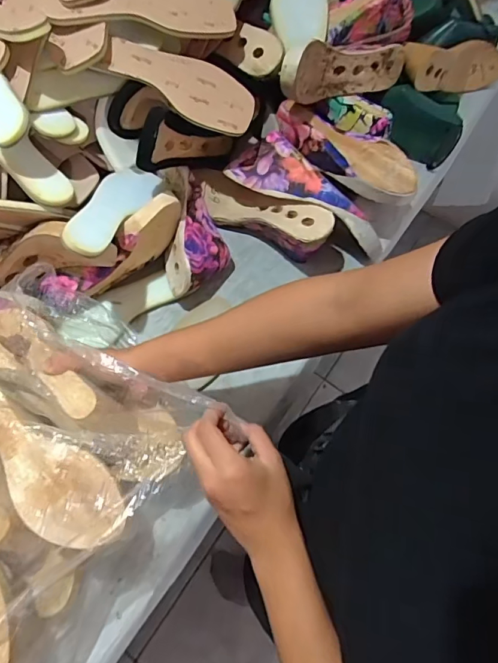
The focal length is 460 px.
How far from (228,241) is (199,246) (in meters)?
0.091

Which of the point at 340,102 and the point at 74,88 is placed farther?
the point at 340,102

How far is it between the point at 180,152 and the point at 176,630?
1.116m

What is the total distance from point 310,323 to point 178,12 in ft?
1.446

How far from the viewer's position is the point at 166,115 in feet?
1.799

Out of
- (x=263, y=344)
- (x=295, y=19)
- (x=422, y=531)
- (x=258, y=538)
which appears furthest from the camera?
(x=295, y=19)

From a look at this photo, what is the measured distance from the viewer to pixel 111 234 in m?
0.535

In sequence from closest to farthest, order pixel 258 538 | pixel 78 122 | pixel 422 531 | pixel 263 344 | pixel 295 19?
pixel 422 531
pixel 258 538
pixel 263 344
pixel 78 122
pixel 295 19

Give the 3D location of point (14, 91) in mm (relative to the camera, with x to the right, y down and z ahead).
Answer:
(-281, -286, 495)

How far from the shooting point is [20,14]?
522 millimetres

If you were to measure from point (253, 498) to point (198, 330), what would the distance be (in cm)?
16.0

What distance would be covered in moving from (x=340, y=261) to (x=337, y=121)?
21.1 cm

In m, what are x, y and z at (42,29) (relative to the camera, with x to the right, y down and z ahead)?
(-0.241, -0.352, 0.475)

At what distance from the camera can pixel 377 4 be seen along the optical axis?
609 mm

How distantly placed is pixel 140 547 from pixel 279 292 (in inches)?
13.10

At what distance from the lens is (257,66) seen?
58.1 cm

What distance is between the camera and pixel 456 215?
1.356 meters

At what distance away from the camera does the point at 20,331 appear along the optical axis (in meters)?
0.489

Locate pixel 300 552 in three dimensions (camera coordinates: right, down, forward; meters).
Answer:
(0.036, 0.162, 0.381)

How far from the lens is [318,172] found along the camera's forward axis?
23.91 inches

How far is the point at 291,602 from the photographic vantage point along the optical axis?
372 mm

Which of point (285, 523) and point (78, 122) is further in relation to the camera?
point (78, 122)

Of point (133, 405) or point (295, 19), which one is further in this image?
point (295, 19)
